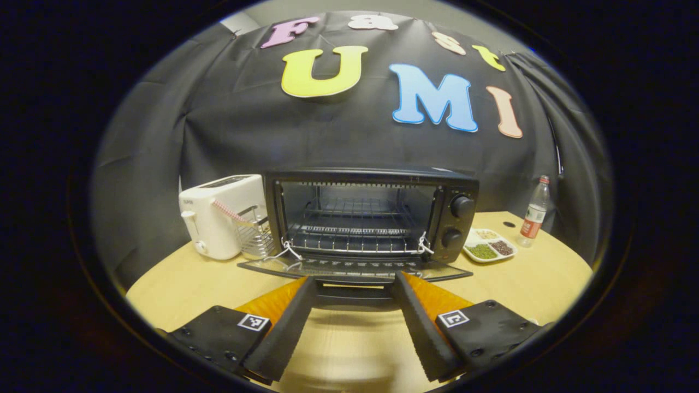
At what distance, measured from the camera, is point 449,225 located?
0.261 metres

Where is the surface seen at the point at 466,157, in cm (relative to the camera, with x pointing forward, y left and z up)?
(54.9, -45.1, 18.7)

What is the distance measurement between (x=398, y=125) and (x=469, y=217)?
43.2 cm

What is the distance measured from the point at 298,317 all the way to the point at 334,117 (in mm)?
598

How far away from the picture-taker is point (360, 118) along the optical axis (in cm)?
52.8

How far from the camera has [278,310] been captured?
0.082 m

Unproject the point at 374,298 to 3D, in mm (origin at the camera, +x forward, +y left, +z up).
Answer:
(133, -22, -100)

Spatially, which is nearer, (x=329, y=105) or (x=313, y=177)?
(x=313, y=177)

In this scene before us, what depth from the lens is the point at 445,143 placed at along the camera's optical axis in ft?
1.777

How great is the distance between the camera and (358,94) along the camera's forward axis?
0.502 m

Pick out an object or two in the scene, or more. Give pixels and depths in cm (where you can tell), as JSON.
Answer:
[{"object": "small wire basket", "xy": [254, 234]}, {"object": "white toaster", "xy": [218, 213], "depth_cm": 27.9}, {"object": "black electric oven", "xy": [461, 218], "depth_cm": 25.1}, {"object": "plastic bottle", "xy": [535, 213]}]

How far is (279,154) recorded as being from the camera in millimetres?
567

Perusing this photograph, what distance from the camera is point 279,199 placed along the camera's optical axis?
0.282 metres

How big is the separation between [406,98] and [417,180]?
1.541 ft

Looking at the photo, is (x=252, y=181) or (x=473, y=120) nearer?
(x=252, y=181)

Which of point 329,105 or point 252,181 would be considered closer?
point 252,181

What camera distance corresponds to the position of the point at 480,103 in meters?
0.478

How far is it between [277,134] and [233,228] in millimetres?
404
